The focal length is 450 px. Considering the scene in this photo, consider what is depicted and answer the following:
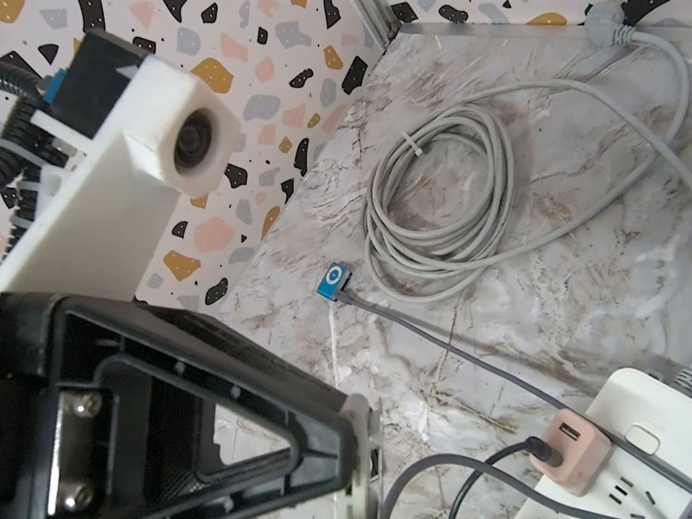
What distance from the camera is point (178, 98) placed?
13.3cm

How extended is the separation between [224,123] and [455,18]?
60.0 cm

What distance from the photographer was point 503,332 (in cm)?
39.9

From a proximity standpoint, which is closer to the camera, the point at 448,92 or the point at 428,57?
the point at 448,92

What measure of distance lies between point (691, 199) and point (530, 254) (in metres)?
0.13

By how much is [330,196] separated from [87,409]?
53.0 cm

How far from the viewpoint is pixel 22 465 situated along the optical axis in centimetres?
10.5

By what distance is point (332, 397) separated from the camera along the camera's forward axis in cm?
11.4

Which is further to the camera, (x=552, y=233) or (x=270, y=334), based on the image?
(x=270, y=334)

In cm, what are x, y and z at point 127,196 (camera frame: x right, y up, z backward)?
(-6.6, 1.7, -13.9)

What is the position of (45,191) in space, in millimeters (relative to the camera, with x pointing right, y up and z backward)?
(-96, 20, -147)

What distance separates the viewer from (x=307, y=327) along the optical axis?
53.8 centimetres

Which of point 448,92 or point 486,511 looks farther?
point 448,92

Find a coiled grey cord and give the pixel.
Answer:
(441,203)

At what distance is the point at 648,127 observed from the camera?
0.41m

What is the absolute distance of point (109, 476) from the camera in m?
0.11

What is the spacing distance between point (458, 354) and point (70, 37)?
532 millimetres

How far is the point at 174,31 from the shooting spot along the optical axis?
23.27 inches
